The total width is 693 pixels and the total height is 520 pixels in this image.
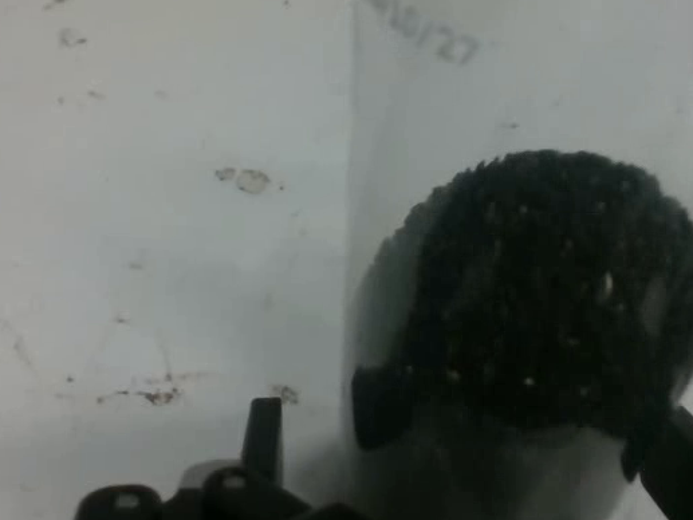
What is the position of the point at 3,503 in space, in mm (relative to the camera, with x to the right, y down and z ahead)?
(-87, 62, 204)

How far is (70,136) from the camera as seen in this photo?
30.8 cm

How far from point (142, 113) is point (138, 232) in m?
0.067

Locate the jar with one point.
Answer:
[538, 292]

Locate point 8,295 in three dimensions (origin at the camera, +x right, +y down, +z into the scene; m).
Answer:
(-0.106, 0.011, 0.252)

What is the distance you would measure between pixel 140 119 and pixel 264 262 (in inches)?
3.63

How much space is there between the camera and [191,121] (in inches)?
12.47

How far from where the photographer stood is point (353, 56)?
351mm

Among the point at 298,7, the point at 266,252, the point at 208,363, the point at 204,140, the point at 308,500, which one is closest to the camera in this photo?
the point at 308,500

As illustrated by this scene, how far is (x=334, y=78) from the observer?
1.113 feet

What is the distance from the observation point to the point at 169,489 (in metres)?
0.208

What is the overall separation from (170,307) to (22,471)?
0.212 feet

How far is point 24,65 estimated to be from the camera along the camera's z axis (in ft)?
1.113

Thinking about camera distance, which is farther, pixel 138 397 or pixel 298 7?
pixel 298 7

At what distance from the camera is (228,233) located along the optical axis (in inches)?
10.81

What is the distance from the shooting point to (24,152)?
300 millimetres

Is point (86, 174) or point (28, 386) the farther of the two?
point (86, 174)

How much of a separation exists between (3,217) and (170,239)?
0.059 m
